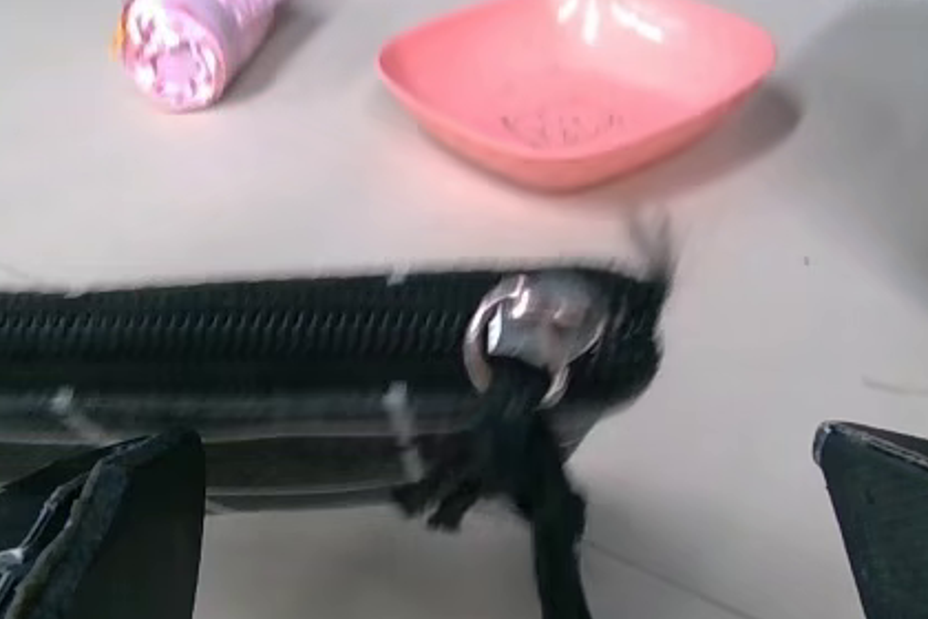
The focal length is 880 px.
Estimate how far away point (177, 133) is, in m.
0.408
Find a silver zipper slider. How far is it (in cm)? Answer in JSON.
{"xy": [542, 319], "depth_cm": 8.6}
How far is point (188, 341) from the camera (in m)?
0.092
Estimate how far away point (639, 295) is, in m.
0.090
